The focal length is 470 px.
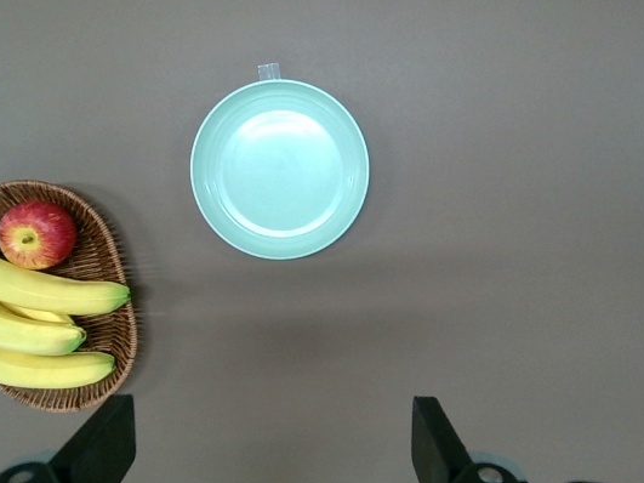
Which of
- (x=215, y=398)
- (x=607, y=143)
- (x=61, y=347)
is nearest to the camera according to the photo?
(x=61, y=347)

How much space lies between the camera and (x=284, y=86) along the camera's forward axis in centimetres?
50.5

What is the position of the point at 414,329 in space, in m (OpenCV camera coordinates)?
(0.110, 0.105, 0.571)

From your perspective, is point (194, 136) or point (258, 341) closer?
point (194, 136)

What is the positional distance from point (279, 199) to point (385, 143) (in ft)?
0.446

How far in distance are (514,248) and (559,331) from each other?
0.385 ft

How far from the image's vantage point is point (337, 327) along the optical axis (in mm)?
571

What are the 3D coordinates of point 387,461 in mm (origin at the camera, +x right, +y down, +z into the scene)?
(82, 277, 601)

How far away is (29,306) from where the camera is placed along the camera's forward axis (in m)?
0.496

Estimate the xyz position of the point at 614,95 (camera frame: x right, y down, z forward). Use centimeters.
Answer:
(32.3, -16.2, 52.4)

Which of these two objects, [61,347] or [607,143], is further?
[607,143]

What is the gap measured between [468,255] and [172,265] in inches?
13.80

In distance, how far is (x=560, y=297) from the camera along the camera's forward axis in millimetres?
564

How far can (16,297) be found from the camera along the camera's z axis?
48.8 cm

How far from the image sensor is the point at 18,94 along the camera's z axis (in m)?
0.526

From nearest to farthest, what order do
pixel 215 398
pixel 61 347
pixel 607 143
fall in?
1. pixel 61 347
2. pixel 607 143
3. pixel 215 398

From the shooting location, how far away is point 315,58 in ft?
1.704

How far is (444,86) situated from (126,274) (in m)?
0.431

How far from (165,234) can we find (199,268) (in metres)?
0.057

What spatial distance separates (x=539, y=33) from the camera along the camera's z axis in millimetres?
513

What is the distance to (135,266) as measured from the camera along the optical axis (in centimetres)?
56.0

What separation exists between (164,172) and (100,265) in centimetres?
13.3

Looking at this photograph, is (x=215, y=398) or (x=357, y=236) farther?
(x=215, y=398)
